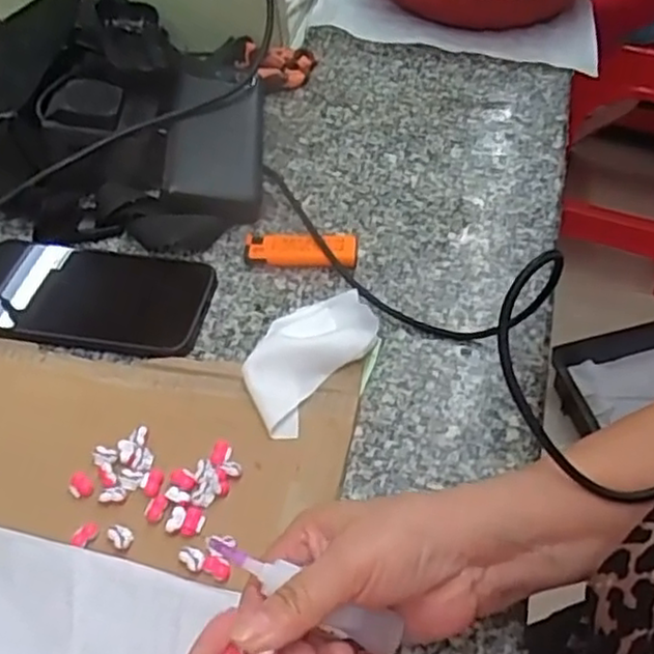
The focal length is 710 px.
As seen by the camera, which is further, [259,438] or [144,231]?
[144,231]

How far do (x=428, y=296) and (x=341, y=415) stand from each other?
113 millimetres

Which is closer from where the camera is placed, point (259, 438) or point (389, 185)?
point (259, 438)

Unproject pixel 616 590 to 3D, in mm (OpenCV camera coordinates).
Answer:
(116, 106, 284)

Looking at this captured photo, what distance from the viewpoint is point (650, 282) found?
141.8cm

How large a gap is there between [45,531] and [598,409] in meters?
1.088

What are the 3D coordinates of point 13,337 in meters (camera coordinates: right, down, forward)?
(-0.206, 0.006, 0.490)

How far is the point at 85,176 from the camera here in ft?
1.886

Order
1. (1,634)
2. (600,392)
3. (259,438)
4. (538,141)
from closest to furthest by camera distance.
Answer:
(1,634) < (259,438) < (538,141) < (600,392)

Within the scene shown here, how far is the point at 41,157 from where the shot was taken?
54.7cm

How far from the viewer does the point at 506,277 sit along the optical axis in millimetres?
505

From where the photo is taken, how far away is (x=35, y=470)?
42.0 cm

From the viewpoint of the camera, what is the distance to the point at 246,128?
0.571 meters

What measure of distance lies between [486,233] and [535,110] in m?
0.170

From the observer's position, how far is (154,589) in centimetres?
36.7

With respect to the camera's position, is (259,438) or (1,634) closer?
(1,634)

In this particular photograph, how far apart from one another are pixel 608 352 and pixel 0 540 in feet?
3.679

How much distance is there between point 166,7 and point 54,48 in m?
0.109

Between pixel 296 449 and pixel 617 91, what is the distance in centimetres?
104.3

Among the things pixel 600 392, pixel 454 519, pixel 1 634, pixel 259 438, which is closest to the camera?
pixel 454 519

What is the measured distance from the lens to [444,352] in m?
0.466

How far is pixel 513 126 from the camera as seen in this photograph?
2.006 ft

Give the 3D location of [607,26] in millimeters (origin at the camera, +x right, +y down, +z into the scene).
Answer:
(476, -509, 1156)
